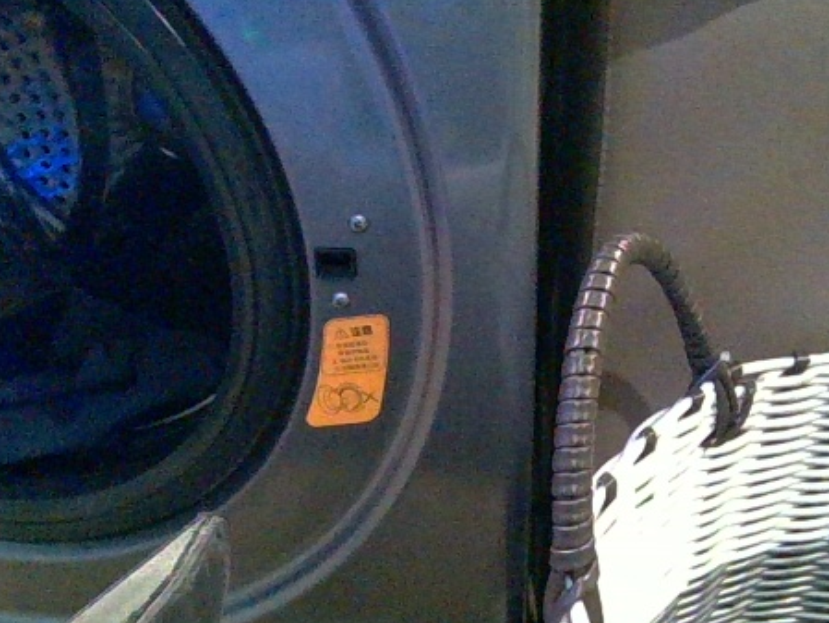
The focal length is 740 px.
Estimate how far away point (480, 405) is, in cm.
36.4
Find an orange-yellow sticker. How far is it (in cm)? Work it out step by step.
Position in the image: (349, 370)
Edges: (320, 366), (386, 377)
Span in the image = √((386 − 320)² + (377 − 366)²) = 67 px
Real span ≈ 3.2 cm
Distance = focal length × real span ÷ span in the image = 740 × 3.2 ÷ 67 = 35.3 cm
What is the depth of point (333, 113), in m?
0.29
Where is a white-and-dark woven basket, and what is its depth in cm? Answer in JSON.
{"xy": [822, 498], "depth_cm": 37.9}
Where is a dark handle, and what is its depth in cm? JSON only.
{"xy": [589, 370], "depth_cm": 20.5}
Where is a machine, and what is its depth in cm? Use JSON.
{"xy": [451, 130], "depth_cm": 29.4}
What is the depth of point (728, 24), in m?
0.29
